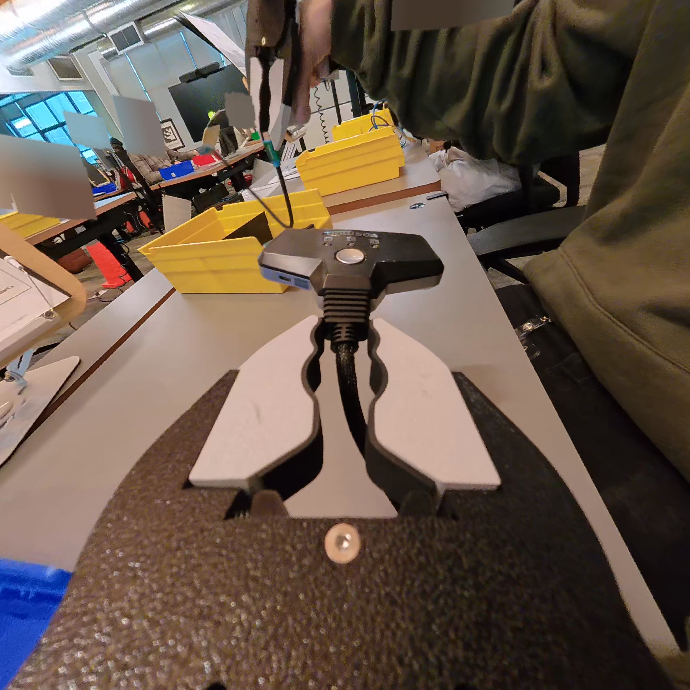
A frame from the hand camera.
Question: Of pixel (520, 186) and the grey table at (156, 381), which has the smaller depth? Tell me briefly.
Answer: The grey table at (156, 381), by the look of it.

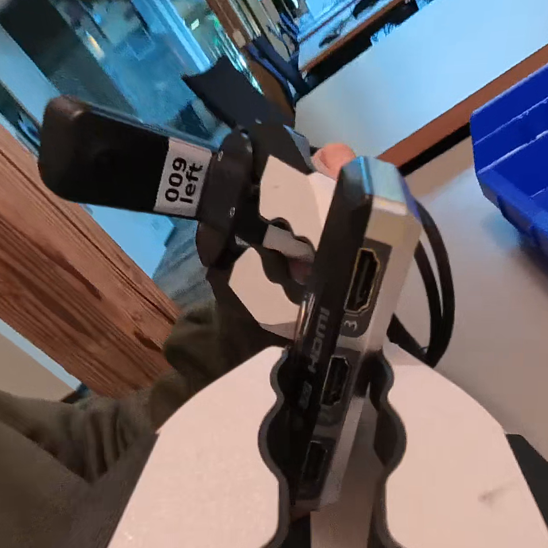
Question: Of the switch at (377, 247) and pixel (279, 76), which has the smaller depth? Tell me briefly.
Answer: The switch at (377, 247), by the look of it.

